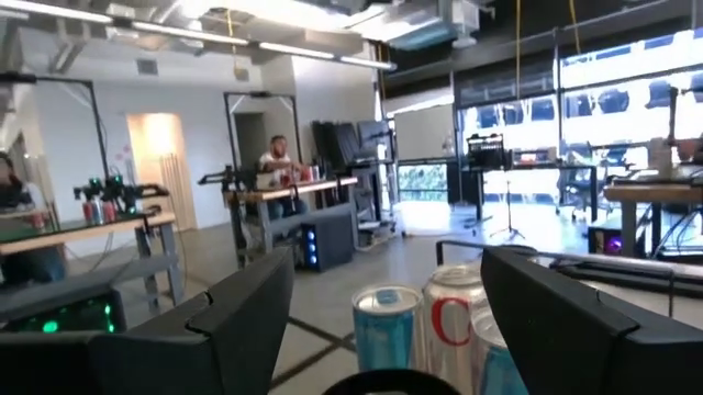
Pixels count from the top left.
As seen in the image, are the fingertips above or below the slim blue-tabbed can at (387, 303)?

In the image, the fingertips are above the slim blue-tabbed can at (387, 303).

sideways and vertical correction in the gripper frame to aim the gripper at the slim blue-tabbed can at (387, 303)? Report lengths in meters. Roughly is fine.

Move 0.01 meters right and 0.10 meters down.

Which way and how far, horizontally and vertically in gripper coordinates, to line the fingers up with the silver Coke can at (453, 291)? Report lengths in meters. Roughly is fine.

Move the gripper 0.07 meters right and 0.12 meters down.

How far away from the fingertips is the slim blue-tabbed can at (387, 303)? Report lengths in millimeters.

About 156 millimeters straight-line.

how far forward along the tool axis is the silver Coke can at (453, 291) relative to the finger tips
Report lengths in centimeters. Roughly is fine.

16 centimeters in the pointing direction.

